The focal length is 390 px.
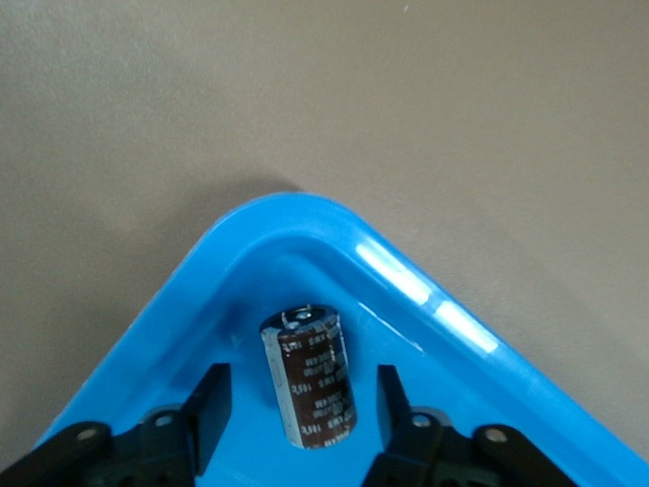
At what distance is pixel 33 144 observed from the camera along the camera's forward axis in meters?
0.14

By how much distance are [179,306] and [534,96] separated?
165 mm

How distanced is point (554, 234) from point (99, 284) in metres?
0.19

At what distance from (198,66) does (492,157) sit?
124 mm

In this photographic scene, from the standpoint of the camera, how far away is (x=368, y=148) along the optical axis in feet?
0.52

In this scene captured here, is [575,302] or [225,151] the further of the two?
[575,302]

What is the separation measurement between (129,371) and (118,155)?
0.08 meters

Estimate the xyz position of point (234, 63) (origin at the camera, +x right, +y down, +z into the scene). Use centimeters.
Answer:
(-3.5, -6.9, 14.5)

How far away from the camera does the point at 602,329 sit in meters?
0.19

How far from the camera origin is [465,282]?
0.17 metres

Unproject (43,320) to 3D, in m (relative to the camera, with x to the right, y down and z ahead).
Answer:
(-0.107, 0.027, 0.146)

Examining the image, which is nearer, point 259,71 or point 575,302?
point 259,71

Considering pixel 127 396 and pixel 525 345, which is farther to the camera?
pixel 525 345

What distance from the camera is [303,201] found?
0.403ft

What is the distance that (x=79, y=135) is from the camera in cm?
14.0

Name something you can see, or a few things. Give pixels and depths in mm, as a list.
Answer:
- brown capacitor [312,380]: 133 mm

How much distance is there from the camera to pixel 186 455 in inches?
3.59

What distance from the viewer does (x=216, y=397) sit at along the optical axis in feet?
0.45
